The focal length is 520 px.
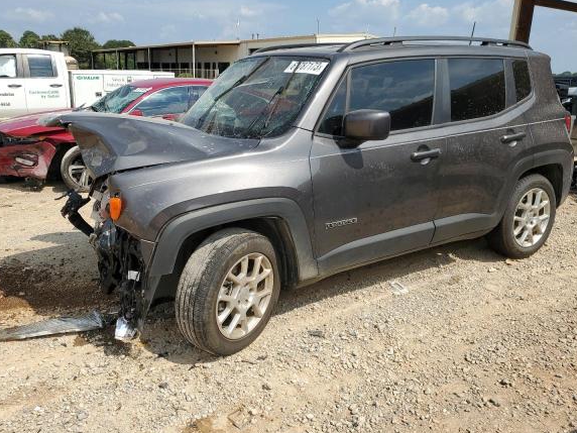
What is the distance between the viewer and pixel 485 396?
2994 millimetres

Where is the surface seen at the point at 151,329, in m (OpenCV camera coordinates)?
(-0.97, 0.80, 3.64)

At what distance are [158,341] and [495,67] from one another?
3.56 metres

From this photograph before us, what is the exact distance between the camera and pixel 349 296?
4182mm

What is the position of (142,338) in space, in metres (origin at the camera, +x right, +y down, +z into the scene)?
(-1.00, 0.84, 3.52)

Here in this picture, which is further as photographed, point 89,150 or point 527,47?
point 527,47

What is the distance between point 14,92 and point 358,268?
441 inches

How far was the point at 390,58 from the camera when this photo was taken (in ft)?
12.6

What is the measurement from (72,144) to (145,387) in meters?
5.66

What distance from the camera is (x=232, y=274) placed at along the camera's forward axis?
3.20 meters

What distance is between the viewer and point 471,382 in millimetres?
3126

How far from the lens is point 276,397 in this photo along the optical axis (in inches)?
117

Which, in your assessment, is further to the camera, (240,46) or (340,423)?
(240,46)

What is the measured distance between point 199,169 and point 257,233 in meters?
0.58

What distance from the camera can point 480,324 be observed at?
149 inches

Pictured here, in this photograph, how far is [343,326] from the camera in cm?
373

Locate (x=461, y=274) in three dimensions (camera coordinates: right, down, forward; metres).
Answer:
(1.55, 0.52, 4.65)

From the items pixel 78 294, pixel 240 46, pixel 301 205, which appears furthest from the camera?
pixel 240 46

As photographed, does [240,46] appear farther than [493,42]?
Yes

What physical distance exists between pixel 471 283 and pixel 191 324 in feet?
8.45

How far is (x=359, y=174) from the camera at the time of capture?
3.60 meters

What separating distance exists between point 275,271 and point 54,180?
247 inches

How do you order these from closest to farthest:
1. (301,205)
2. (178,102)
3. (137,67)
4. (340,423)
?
(340,423) < (301,205) < (178,102) < (137,67)
